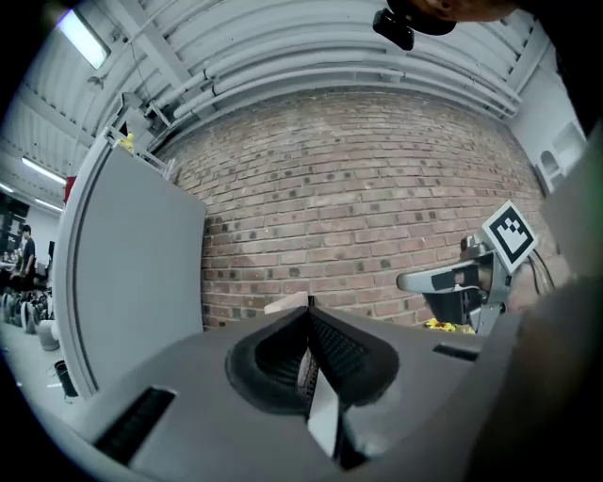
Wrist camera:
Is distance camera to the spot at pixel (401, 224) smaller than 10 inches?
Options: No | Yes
No
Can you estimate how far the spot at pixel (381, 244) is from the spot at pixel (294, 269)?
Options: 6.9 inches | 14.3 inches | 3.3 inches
14.3 inches
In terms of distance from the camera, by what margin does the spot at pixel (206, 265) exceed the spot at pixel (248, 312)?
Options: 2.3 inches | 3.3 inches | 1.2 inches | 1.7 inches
3.3 inches
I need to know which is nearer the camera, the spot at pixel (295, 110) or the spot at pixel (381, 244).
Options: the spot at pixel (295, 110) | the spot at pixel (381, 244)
the spot at pixel (381, 244)
